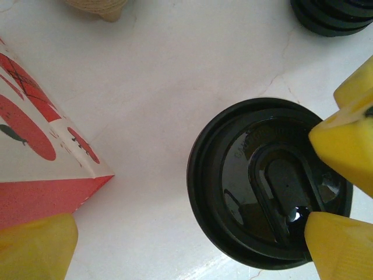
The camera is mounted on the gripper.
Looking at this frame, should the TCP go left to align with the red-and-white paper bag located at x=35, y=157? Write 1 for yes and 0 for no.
1
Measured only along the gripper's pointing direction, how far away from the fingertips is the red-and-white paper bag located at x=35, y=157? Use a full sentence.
Along the tool axis, the red-and-white paper bag located at x=35, y=157 sits beyond the tool tip by 2.4 cm.
